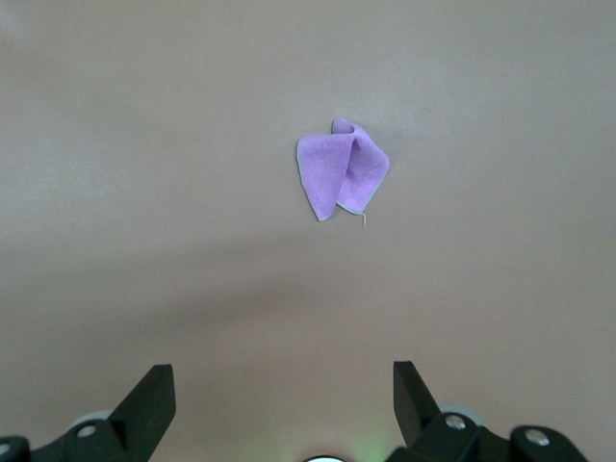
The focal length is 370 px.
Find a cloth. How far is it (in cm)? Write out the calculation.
Position in the image: (343, 166)
Opposite edges: (325, 134), (363, 210)
Apparent size = √((363 − 325)² + (210 − 134)²) = 85 px
Actual size ≈ 13.9 cm
Depth = focal length × actual size ÷ apparent size = 370 × 13.9 ÷ 85 = 60.5 cm
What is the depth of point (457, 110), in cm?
60.1
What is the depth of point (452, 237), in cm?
63.5
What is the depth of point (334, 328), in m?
0.67
